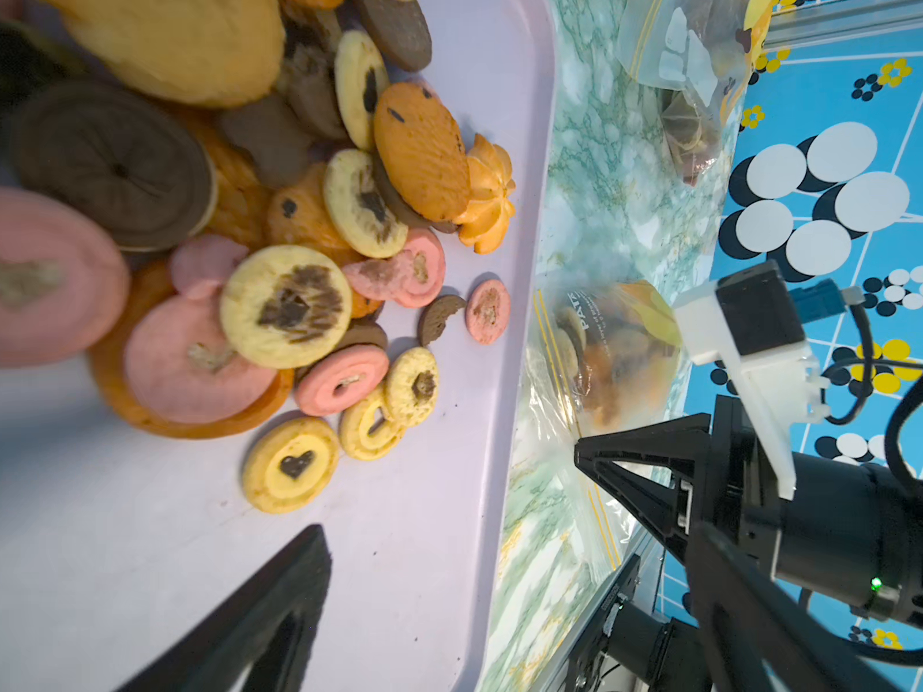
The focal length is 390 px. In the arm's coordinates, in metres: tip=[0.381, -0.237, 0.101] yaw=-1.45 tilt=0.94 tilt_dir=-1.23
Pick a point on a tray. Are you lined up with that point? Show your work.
Tray: at (96, 534)
Spot straight below the gripper: (327, 436)
Error right in the image ~ -0.060 m
Error up in the image ~ -0.001 m
Image right, in the arm's axes = (cos(yaw), sin(yaw)) = (cos(-1.45), sin(-1.45)) = (0.121, -0.993)
Image up, in the arm's axes = (-sin(yaw), cos(yaw)) = (0.993, 0.121)
Move = error right * image right + error up * image up = -0.060 * (0.121, -0.993) + (-0.001) * (0.993, 0.121) = (-0.008, 0.059) m
Target = tip + move = (0.381, -0.237) + (-0.008, 0.059) = (0.373, -0.178) m
Length of the move = sqrt((-0.008)**2 + 0.059**2) = 0.060 m
Lined up (within 0.02 m)? 0.060 >= 0.02, so no
